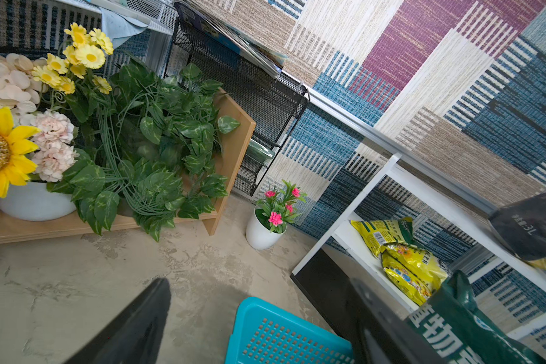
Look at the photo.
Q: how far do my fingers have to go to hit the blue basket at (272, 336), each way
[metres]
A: right 0.021, down 0.288, forward 0.126
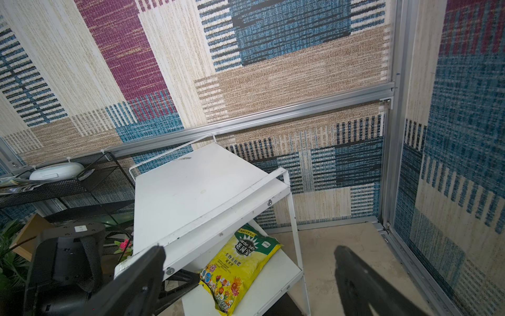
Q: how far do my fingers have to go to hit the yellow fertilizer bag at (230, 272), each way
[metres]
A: left 0.039, down 0.248, forward 0.148
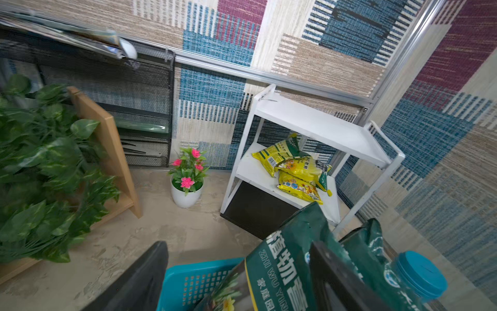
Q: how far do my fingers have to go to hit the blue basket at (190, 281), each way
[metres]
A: left 0.094, down 0.266, forward 0.127
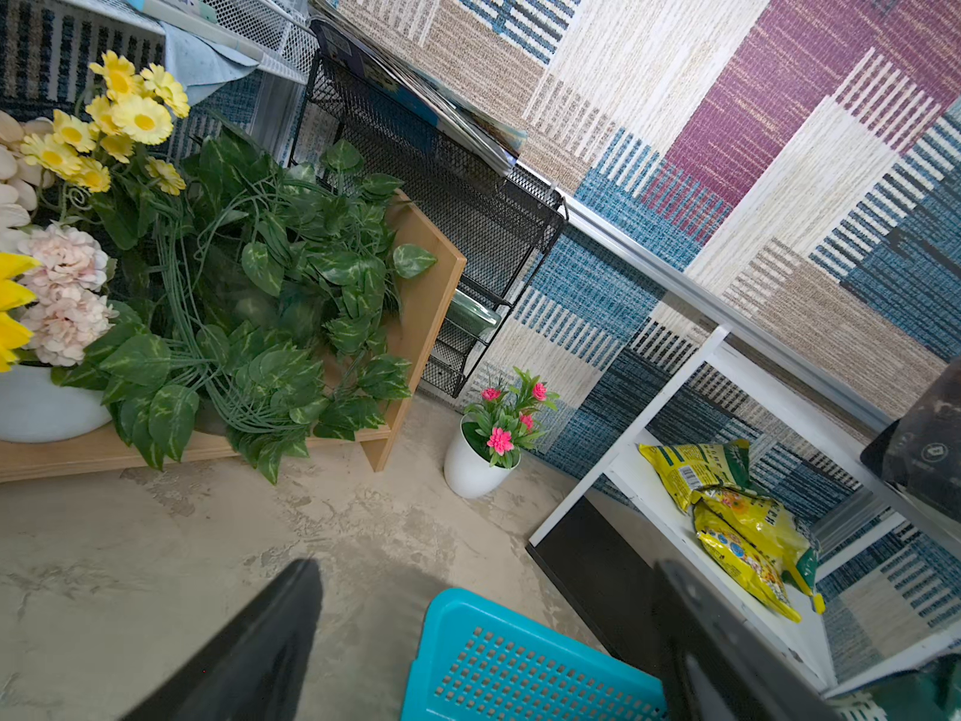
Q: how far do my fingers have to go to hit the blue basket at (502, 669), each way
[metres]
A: right 0.012, down 0.298, forward 0.131
